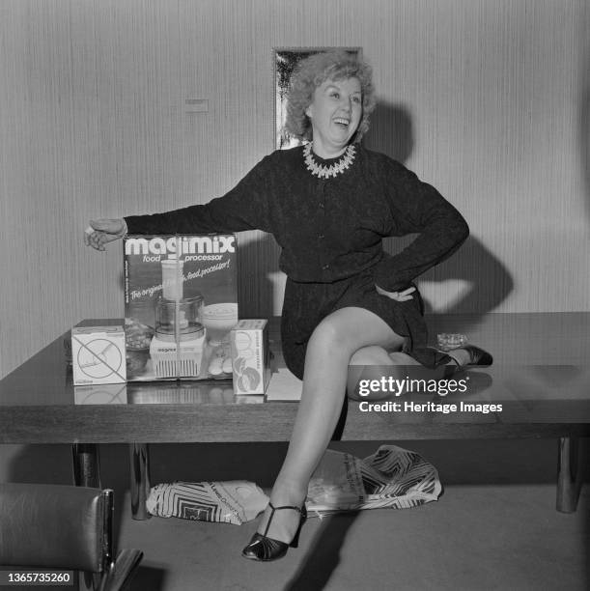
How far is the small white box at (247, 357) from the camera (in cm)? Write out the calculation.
Edge pixels: (249, 319), (251, 396)
True size ≈ 18.6 cm
Size in the image = √((251 - 249)² + (396 - 319)²) = 77 px
Focal length ≈ 850 px
Depth = focal length × true size / size in the image = 850 × 18.6 / 77 = 205.3 cm
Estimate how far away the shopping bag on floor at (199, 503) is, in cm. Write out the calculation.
Edge pixels: (146, 503), (268, 503)
True size ≈ 37.0 cm
Size in the image = 268 - 146 = 122 px
Depth = focal length × true size / size in the image = 850 × 37.0 / 122 = 257.8 cm
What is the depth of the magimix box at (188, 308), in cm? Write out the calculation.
Edge pixels: (180, 236), (180, 379)
True size ≈ 36.3 cm
Size in the image = 379 - 236 = 143 px
Depth = focal length × true size / size in the image = 850 × 36.3 / 143 = 215.8 cm
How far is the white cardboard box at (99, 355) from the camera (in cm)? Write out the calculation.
Edge pixels: (98, 325), (98, 385)
True size ≈ 15.0 cm
Size in the image = 385 - 325 = 60 px
Depth = focal length × true size / size in the image = 850 × 15.0 / 60 = 212.5 cm
